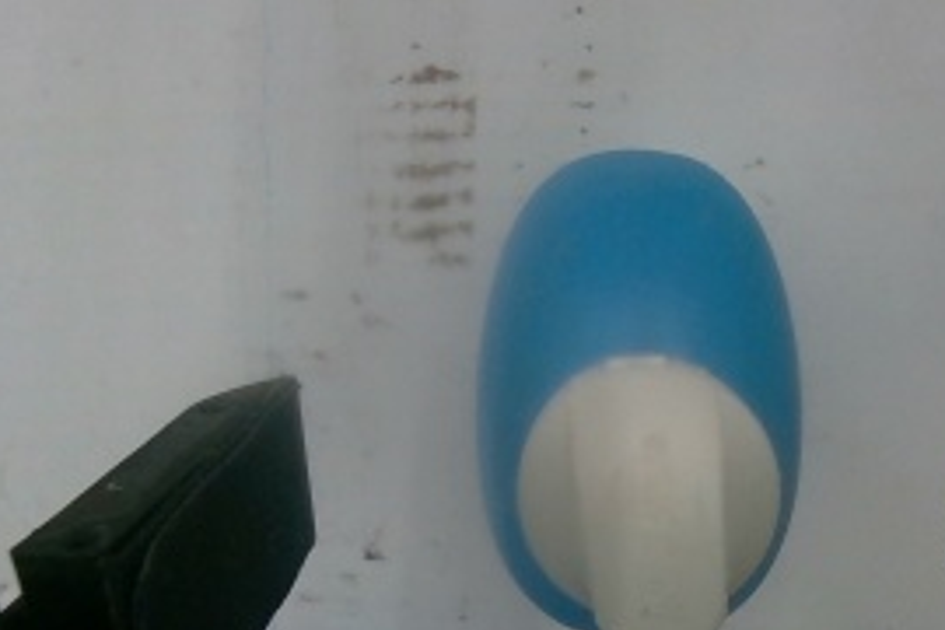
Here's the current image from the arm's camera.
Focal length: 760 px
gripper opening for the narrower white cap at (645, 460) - 3.2 cm
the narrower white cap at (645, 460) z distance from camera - 8.8 cm
